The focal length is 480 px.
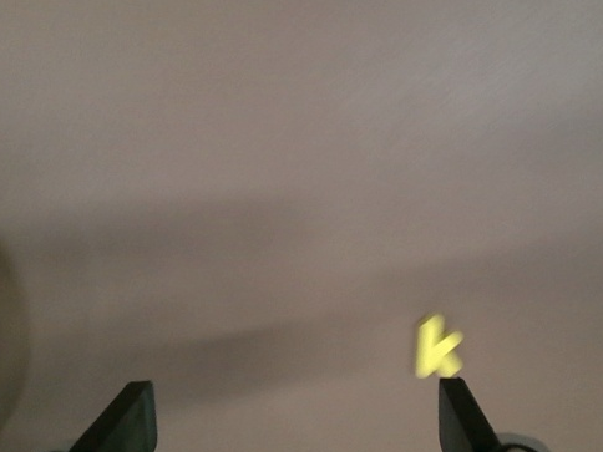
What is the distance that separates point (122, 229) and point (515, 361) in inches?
9.43

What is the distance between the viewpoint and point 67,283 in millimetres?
276

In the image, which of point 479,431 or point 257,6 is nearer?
point 479,431

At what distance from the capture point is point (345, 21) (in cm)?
25.3

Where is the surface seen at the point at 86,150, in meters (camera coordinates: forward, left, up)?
(0.264, 0.115, 0.041)

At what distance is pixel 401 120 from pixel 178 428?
0.22 metres

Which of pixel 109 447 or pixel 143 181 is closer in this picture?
pixel 109 447

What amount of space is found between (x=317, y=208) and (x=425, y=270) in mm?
72

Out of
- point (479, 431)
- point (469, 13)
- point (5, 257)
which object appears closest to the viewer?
point (479, 431)

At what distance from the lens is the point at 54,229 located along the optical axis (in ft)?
0.89

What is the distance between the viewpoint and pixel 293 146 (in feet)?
0.86

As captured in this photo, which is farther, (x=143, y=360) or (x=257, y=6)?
(x=143, y=360)

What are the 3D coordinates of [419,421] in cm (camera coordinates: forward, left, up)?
(28.8, -7.1, -11.8)

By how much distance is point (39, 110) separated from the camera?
0.856 ft

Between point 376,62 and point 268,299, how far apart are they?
144 millimetres

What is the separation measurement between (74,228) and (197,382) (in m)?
0.11

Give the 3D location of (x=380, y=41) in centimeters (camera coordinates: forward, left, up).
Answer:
(25.4, -4.3, 9.9)

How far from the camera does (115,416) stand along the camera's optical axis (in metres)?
0.13

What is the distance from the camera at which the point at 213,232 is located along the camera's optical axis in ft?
0.89

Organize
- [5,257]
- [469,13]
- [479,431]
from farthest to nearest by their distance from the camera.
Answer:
[5,257] → [469,13] → [479,431]

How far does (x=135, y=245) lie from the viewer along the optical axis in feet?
0.89

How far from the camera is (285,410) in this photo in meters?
0.29

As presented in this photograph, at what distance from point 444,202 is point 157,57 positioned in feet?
0.57
